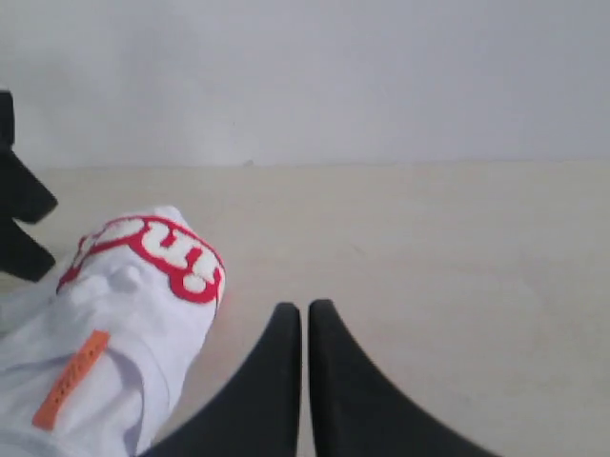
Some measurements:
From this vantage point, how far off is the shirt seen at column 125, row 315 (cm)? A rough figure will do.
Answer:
Approx. 33 cm.
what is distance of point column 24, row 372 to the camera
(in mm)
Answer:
Approx. 310 mm.
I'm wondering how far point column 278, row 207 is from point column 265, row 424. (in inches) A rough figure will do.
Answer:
Approx. 22 in.
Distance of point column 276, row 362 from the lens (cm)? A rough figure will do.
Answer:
Approx. 9 cm.
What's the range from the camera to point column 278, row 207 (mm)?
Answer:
Approx. 615 mm.
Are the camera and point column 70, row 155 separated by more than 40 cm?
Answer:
Yes.
